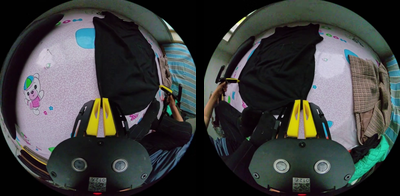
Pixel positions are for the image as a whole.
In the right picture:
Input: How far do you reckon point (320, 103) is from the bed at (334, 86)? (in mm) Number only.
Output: 75
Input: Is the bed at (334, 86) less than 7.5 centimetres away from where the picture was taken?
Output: Nope
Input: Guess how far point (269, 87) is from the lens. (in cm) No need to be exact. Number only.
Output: 18
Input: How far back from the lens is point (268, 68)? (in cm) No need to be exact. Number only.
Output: 19
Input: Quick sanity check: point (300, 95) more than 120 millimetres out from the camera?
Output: Yep
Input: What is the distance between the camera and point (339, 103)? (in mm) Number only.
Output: 161
